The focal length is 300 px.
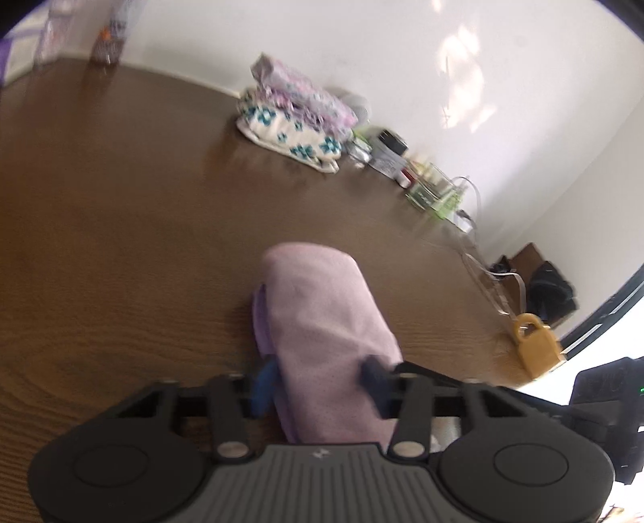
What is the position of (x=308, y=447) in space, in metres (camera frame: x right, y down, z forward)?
(-0.003, 0.035, 0.060)

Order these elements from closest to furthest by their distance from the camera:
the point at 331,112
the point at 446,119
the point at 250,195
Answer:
the point at 250,195 < the point at 331,112 < the point at 446,119

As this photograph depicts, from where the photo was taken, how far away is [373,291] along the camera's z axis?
308 mm

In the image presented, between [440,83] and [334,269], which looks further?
[440,83]

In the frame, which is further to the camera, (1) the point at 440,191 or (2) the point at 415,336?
(1) the point at 440,191

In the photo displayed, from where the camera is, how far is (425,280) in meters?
0.417

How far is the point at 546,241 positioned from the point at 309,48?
4.866 ft

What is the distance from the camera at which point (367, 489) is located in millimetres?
48

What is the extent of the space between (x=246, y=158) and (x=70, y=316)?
283 millimetres

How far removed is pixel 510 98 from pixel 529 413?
1.050m

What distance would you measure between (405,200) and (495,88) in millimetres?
514

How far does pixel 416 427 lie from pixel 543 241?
5.600 feet

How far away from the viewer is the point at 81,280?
13.1cm

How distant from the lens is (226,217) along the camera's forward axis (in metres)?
0.243

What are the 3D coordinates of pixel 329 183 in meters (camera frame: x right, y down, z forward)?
(0.011, -0.165, 0.439)

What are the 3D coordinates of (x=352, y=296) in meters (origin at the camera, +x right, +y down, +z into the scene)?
(0.019, 0.003, 0.184)

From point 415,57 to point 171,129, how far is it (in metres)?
0.602

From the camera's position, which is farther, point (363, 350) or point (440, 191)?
point (440, 191)

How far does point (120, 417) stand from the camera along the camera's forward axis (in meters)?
0.067

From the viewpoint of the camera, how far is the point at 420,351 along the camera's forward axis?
0.289m

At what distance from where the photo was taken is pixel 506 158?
2.946 ft

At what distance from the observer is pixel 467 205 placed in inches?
40.54

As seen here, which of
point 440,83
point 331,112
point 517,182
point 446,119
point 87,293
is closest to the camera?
point 87,293
